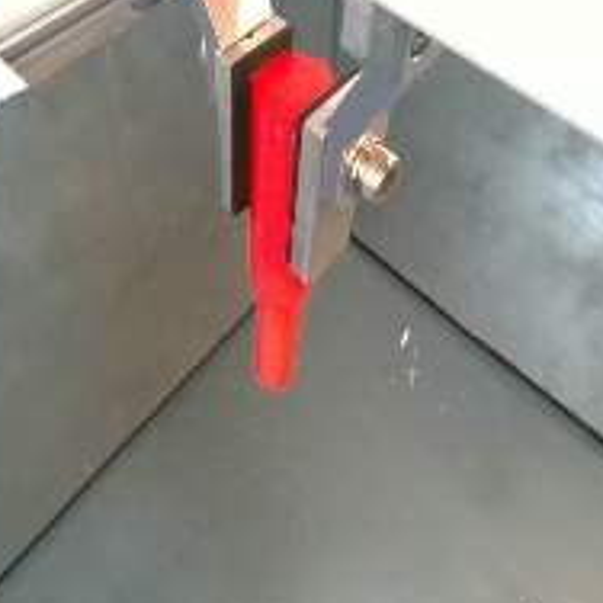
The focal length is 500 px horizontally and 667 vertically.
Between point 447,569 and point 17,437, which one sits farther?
point 447,569

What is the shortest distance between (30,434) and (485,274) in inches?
15.22

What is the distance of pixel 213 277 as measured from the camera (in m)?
0.437

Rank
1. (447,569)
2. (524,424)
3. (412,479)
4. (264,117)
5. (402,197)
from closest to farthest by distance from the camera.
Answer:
1. (264,117)
2. (447,569)
3. (412,479)
4. (524,424)
5. (402,197)

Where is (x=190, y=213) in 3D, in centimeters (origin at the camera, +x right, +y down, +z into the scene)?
(-9.5, -5.6, 42.3)

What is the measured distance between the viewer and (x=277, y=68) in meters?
0.132

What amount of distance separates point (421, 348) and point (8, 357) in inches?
13.31

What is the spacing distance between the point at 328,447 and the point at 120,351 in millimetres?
176

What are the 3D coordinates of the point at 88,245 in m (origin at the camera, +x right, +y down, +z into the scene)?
(-0.163, -0.032, 0.369)

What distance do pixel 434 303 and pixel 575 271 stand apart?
113mm

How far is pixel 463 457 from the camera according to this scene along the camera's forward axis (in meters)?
0.411

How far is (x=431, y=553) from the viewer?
371 mm

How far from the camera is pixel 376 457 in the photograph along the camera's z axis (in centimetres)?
40.5

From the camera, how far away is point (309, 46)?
0.504 metres

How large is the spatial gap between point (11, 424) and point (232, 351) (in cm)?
18.4

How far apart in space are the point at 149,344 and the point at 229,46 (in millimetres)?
304

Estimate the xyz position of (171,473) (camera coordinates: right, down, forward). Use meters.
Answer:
(-0.102, 0.101, 0.385)

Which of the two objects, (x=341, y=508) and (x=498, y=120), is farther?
(x=498, y=120)

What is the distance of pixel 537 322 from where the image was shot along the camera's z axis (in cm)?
44.2

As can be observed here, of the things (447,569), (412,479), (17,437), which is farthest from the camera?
(412,479)

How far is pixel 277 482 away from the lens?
0.388m

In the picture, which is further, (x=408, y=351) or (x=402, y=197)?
(x=402, y=197)

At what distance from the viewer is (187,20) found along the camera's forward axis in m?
0.424
